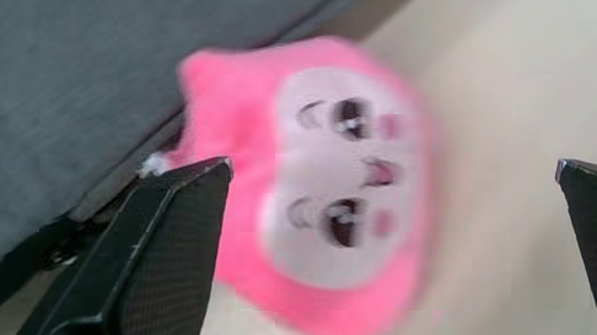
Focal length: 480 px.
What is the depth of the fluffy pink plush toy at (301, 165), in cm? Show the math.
True span ≈ 8.0 cm
Edge pixels: (255, 304), (343, 42)
Apparent span = √((343 − 255)² + (304 − 42)²) = 276 px
Depth = focal length × true span / apparent span = 480 × 8.0 / 276 = 13.9 cm
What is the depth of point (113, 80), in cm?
15.6
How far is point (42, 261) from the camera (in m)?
0.15
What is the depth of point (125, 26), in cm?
16.5
